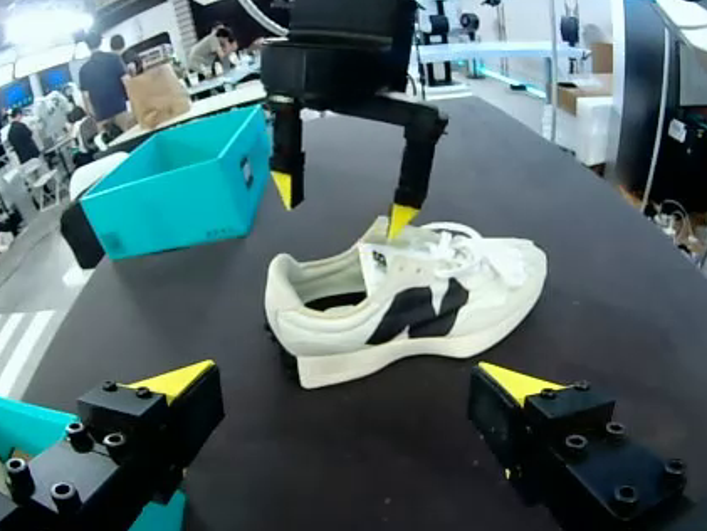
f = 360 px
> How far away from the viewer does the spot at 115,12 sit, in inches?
Approx. 173.5in
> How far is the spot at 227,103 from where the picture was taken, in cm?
Approx. 196.0cm
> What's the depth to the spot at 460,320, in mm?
Approx. 306mm
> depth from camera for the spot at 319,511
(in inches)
Approx. 9.1in
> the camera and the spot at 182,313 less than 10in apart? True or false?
False
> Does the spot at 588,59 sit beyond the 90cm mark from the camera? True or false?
True
